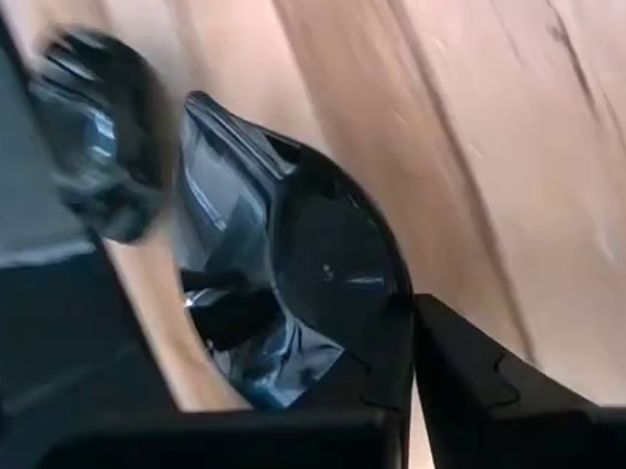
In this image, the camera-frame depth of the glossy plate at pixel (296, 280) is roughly 0.10m.
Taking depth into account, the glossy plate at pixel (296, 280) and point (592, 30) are 0.08m apart.
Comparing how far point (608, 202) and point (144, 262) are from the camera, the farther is point (144, 262).
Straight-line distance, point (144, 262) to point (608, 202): 0.22m.
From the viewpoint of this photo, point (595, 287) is 0.10m away.
